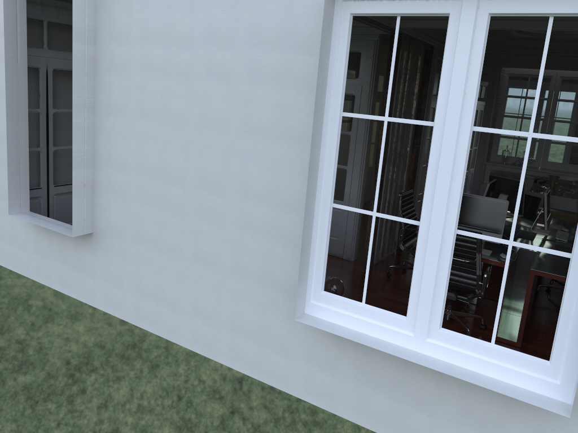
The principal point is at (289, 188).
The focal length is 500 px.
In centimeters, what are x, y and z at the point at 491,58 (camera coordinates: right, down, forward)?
(307, -198, 757)

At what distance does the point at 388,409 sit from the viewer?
3103 millimetres

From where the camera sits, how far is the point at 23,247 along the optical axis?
500 cm

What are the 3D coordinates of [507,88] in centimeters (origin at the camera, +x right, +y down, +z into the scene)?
(344, -158, 786)

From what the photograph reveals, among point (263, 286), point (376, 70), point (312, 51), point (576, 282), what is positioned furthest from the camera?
point (376, 70)

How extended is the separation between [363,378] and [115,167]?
8.36 feet

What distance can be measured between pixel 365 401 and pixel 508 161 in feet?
19.4

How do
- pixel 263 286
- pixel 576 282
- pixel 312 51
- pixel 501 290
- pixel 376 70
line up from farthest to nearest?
pixel 376 70 > pixel 263 286 > pixel 312 51 > pixel 501 290 > pixel 576 282

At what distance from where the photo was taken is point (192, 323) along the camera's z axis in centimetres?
390

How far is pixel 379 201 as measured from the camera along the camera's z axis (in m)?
5.86

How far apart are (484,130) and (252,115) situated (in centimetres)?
151

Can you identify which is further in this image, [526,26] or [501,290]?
[526,26]

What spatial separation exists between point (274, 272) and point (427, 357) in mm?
1149

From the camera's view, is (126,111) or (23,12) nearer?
(126,111)

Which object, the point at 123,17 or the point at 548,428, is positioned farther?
the point at 123,17

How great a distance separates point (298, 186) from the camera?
324 cm

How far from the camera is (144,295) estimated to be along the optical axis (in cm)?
416

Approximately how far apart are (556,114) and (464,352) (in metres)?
6.12

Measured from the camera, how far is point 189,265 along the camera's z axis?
384 centimetres

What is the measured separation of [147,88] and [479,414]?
3.15 m

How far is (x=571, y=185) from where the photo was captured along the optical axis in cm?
727

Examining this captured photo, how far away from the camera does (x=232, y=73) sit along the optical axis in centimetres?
341

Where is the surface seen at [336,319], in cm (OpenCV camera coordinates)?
(29, 80, 306)
